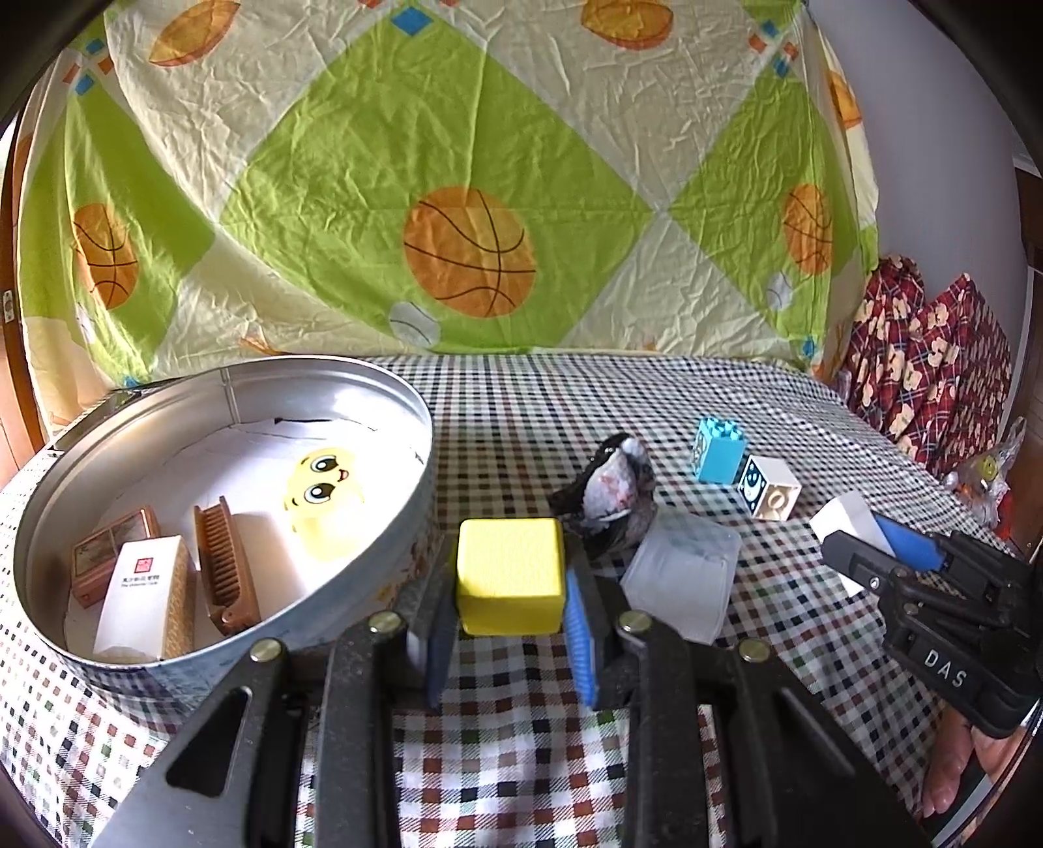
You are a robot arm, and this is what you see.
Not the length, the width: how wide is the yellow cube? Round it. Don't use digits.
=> One inch.
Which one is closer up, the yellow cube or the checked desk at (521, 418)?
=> The yellow cube.
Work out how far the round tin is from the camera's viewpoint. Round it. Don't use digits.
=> Eleven inches.
